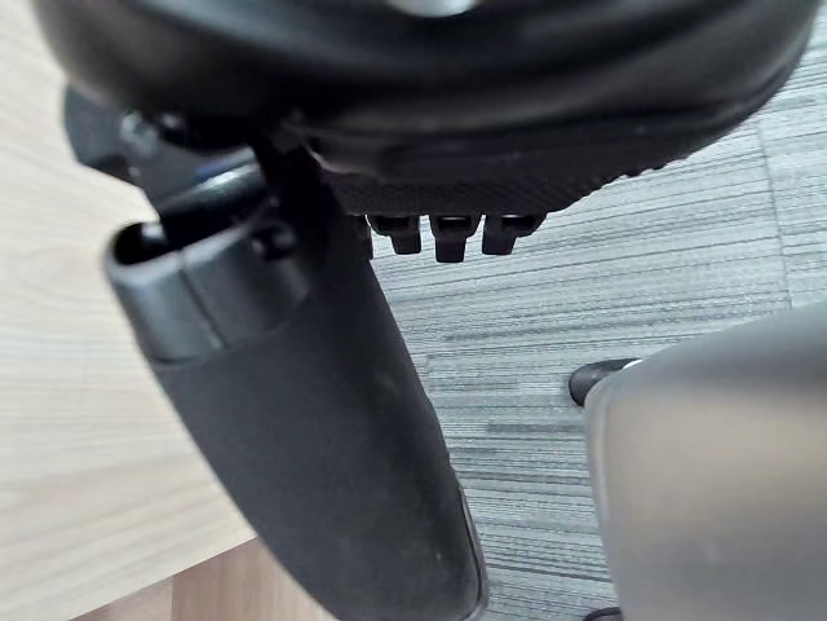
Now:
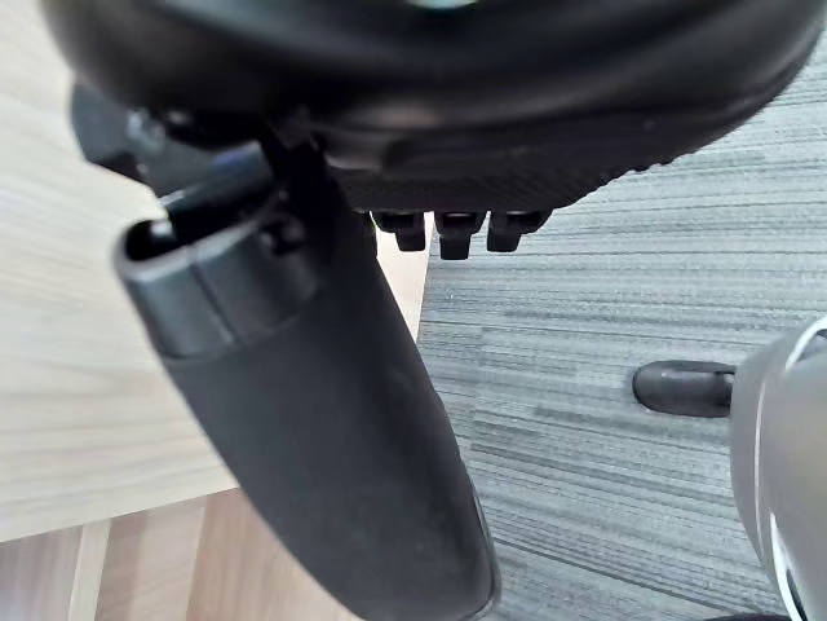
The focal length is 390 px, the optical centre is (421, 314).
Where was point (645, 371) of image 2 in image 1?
[577, 375]
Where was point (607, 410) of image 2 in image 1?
[552, 417]
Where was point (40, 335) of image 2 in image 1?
out of view
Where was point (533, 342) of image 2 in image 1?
[475, 362]
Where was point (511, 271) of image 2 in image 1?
[445, 298]
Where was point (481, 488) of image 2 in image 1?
hidden
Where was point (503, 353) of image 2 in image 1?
[449, 377]
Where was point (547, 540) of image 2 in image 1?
[517, 553]
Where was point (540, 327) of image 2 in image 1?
[480, 348]
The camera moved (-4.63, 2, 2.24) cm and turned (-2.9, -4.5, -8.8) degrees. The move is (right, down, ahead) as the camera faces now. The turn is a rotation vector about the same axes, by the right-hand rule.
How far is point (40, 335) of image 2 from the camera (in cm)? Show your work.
Same point in image 1: out of view, so can't triangulate
Depth ≈ 21.2 cm
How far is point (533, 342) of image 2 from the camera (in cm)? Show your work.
Same point in image 1: (475, 362)
Lens distortion: small
Corrected for the turn = (475, 362) rotated by (2.9, 4.5, 8.8) degrees = (500, 353)
Parallax in x = 500 - 533 = -33 px
Pixels from centre = 500 - 421 = 79 px
Depth = (focal length × move right - pixels from centre × move ahead) / parallax = (390 × (-4.63) - 79 × 2.24) / (-33) = (-1805.7 - 176.96) / (-33) = -1982.66 / (-33) = 60.1 cm
